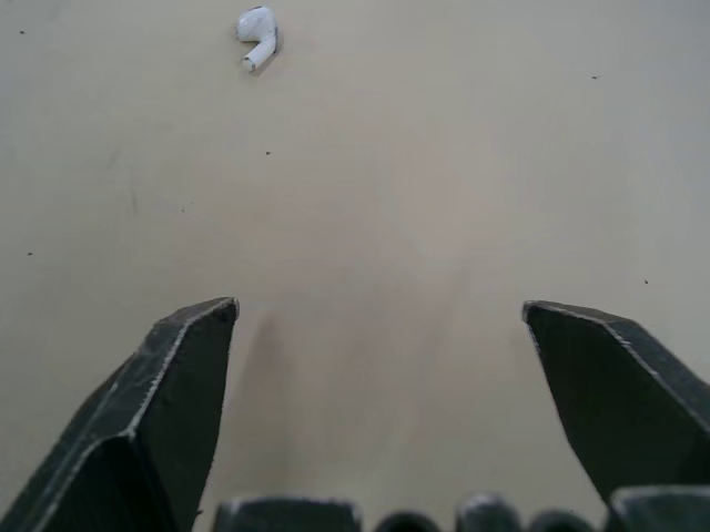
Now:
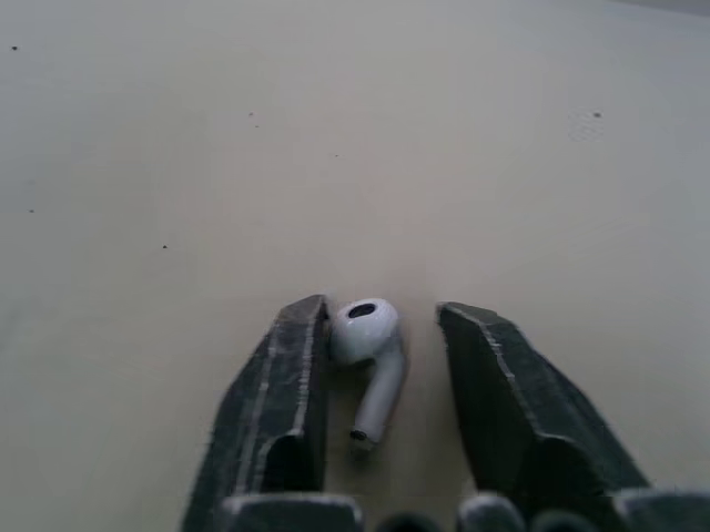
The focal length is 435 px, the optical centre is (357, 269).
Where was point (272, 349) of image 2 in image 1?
on the gripper
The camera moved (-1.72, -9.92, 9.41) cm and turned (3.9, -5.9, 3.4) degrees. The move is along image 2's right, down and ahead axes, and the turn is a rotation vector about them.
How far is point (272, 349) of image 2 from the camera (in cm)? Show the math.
Same point in image 1: it moves with the camera, so can't triangulate
Depth by eye ≈ 7.3 cm
